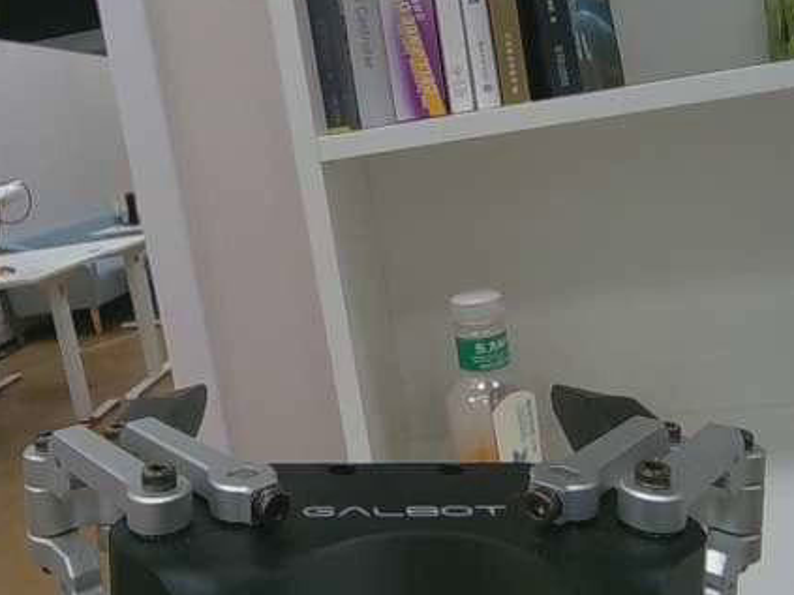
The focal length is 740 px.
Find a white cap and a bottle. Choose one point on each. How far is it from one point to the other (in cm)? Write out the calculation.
White cap: at (479, 305), depth ≈ 57.1 cm
Bottle: at (492, 411), depth ≈ 56.3 cm
Difference in the image plane ≈ 8.1 cm
Depth difference = 57.1 − 56.3 = 0.8 cm
Distance = √(difference in the image plane² + depth difference²) = √(8.1² + 0.8²) = 8.1 cm
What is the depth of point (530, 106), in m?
0.511
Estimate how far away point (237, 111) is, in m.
0.800
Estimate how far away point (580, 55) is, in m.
0.566
